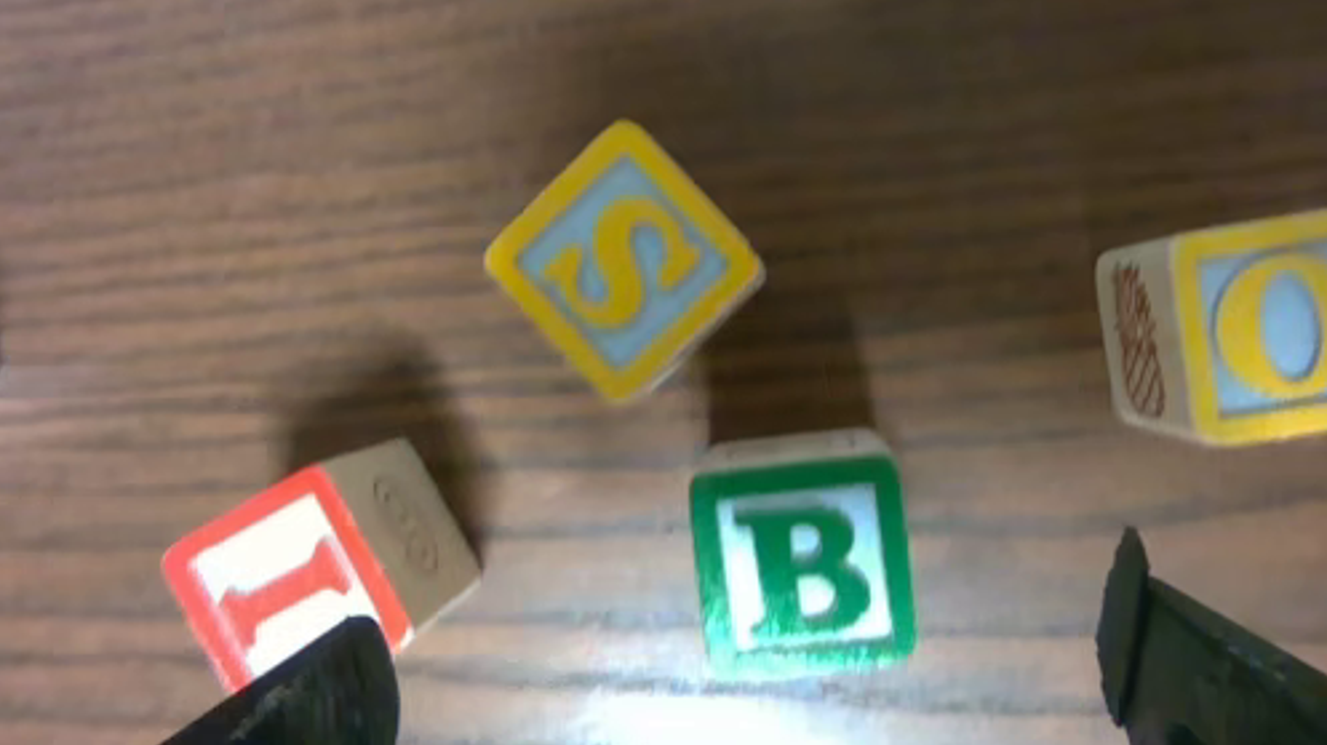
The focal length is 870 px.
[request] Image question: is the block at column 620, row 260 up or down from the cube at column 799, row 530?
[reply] up
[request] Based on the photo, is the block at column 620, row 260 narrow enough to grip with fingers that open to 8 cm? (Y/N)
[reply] Y
